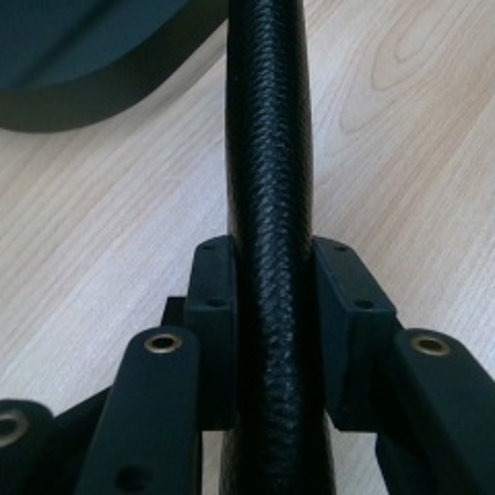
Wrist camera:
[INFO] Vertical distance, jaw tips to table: 68 mm
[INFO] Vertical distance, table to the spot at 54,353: 0 mm
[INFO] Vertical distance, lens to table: 176 mm
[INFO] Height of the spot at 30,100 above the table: 23 mm
